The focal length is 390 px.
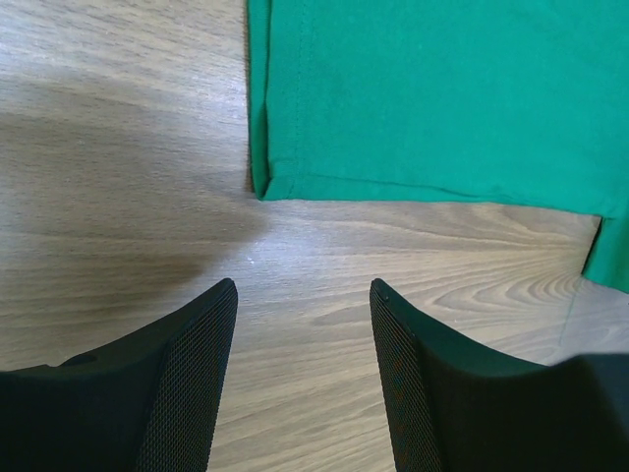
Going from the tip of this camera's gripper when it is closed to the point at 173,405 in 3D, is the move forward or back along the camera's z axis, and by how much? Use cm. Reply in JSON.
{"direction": "back", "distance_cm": 6.3}

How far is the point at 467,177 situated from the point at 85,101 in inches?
8.12

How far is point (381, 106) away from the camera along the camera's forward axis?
0.624 feet

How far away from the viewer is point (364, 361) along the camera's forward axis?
0.785 feet

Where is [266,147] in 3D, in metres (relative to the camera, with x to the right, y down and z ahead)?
(-0.021, -0.040, 0.163)

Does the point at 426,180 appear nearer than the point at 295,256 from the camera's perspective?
No

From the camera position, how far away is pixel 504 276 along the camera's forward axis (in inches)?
12.18

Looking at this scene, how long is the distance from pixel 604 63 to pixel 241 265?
32.6cm

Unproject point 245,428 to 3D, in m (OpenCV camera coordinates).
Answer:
(-0.038, 0.098, 0.201)

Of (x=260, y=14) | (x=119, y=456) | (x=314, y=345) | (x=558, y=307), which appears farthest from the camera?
(x=558, y=307)

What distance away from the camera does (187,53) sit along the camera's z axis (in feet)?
0.450

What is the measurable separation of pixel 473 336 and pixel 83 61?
0.998ft

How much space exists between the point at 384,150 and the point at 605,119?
0.850 feet

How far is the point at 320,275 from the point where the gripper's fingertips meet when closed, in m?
0.052

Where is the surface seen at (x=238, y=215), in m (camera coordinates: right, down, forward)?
(-0.034, -0.011, 0.166)

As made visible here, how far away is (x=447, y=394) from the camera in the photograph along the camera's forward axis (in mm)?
62

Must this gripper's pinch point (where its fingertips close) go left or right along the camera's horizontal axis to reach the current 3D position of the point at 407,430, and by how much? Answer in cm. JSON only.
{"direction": "right", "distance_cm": 2.7}

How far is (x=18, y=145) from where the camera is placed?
118 millimetres

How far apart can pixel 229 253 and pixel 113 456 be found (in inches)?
4.22

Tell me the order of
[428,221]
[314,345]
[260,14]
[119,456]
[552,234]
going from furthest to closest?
1. [552,234]
2. [428,221]
3. [314,345]
4. [260,14]
5. [119,456]

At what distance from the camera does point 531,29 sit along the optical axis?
0.239 meters

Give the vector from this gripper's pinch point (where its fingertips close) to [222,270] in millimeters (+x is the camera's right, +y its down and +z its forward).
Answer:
(-36, -3, 19)

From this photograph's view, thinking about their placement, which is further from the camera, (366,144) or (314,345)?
(314,345)

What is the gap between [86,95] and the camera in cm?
12.4

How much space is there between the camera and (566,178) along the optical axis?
1.039 feet

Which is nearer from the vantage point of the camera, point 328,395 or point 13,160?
point 13,160

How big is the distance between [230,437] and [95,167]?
145 mm
